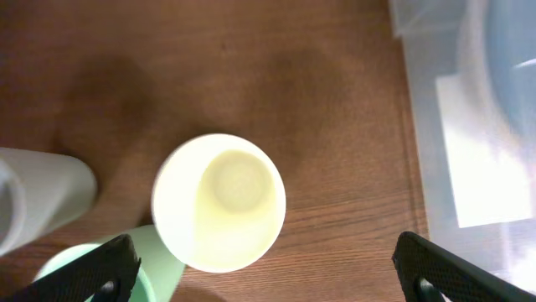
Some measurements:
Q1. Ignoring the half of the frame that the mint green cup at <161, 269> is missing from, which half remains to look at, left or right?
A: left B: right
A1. A

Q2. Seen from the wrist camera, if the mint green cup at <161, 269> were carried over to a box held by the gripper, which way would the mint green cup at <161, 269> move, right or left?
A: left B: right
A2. B

